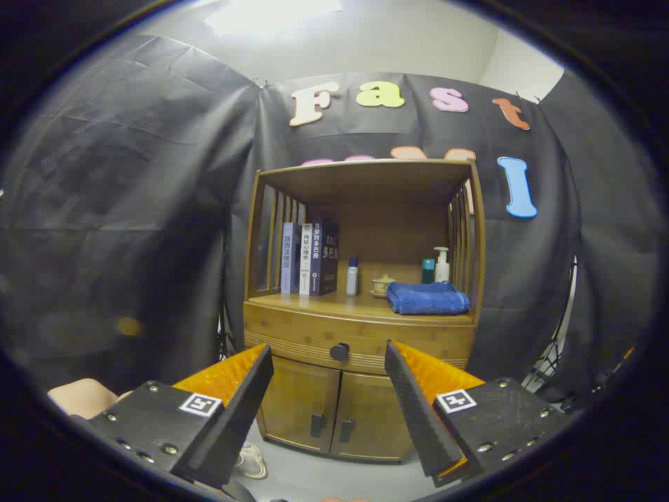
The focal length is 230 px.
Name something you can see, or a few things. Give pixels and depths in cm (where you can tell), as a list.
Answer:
- small round dark knob [339, 351]: 40.4 cm
- pump bottle [442, 265]: 64.2 cm
- countertop [325, 302]
- folded blue towel [428, 298]: 44.3 cm
- small white bottle [351, 276]: 71.7 cm
- light-brown bamboo cabinet [304, 404]: 45.3 cm

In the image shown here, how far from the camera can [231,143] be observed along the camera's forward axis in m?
0.836

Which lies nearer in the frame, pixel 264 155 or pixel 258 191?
pixel 258 191

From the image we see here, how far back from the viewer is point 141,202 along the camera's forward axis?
0.473 meters

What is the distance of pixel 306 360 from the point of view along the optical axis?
45.6 cm

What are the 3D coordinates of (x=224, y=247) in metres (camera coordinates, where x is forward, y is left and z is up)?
(0.851, 0.444, 0.018)

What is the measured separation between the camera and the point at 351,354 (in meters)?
0.427

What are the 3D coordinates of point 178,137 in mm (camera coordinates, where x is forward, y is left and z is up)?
(568, 548, 475)

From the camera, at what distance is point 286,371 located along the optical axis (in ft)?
1.553

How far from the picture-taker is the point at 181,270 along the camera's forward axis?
0.644m

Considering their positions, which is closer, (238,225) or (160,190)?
(160,190)

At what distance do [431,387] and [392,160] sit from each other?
518 millimetres

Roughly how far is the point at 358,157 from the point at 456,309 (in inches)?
29.96

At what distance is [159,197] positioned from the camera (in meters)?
0.538

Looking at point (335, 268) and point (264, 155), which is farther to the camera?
point (264, 155)

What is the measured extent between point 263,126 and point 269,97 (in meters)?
0.300

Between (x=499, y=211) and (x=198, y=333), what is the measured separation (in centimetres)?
124.6

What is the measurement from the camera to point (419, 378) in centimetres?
9.4
